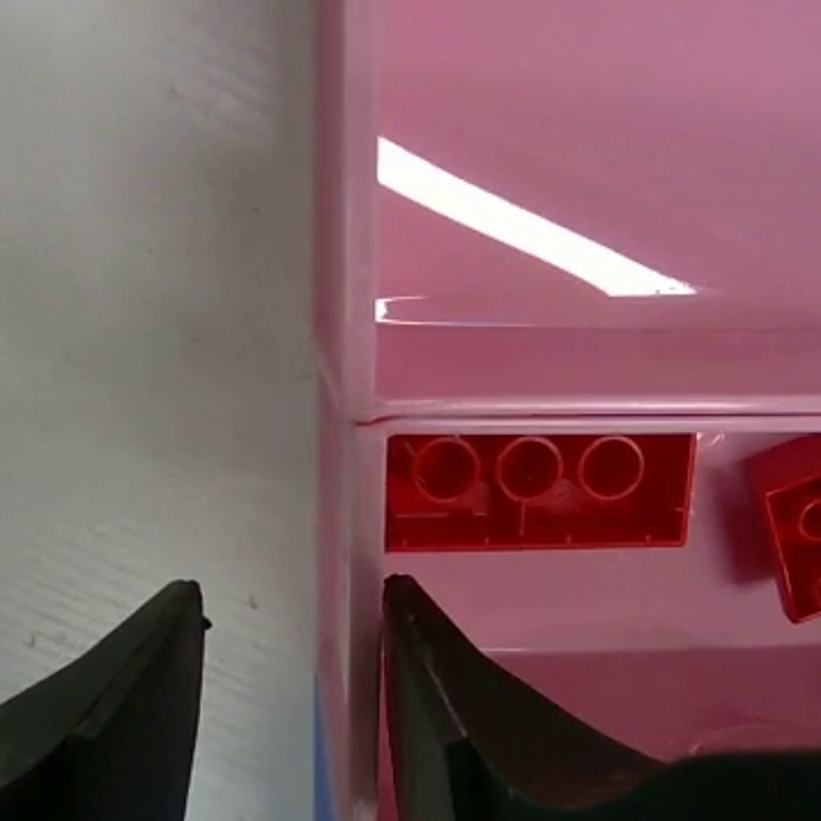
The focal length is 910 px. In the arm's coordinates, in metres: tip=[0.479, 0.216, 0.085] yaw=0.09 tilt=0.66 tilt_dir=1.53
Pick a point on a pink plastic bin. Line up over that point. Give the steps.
Pink plastic bin: pixel (711, 180)
Going straight down, the gripper lands at: (277, 517)
Error right in the picture: about 0.091 m
Error up in the picture: about 0.070 m
Picture right, in the arm's axes = (cos(yaw), sin(yaw)) = (cos(0.09), sin(0.09)) = (0.996, 0.090)
Picture up, in the arm's axes = (-sin(yaw), cos(yaw)) = (-0.090, 0.996)
Move = error right * picture right + error up * picture up = 0.091 * (0.996, 0.090) + 0.070 * (-0.090, 0.996) = (0.084, 0.078) m
Goal = tip + move = (0.479, 0.216) + (0.084, 0.078) = (0.563, 0.294) m
Length of the move = sqrt(0.084^2 + 0.078^2) = 0.115 m
Lined up already (within 0.02 m)? 0.115 >= 0.02, so no
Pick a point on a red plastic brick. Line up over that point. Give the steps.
Red plastic brick: pixel (461, 490)
Going straight down, the gripper lands at: (277, 517)
Error right in the picture: about 0.032 m
Error up in the picture: about 0.012 m
Picture right, in the arm's axes = (cos(yaw), sin(yaw)) = (cos(0.09), sin(0.09)) = (0.996, 0.090)
Picture up, in the arm's axes = (-sin(yaw), cos(yaw)) = (-0.090, 0.996)
Move = error right * picture right + error up * picture up = 0.032 * (0.996, 0.090) + 0.012 * (-0.090, 0.996) = (0.031, 0.015) m
Goal = tip + move = (0.479, 0.216) + (0.031, 0.015) = (0.510, 0.231) m
Length of the move = sqrt(0.031^2 + 0.015^2) = 0.034 m
Lined up already (within 0.02 m)? 0.034 >= 0.02, so no
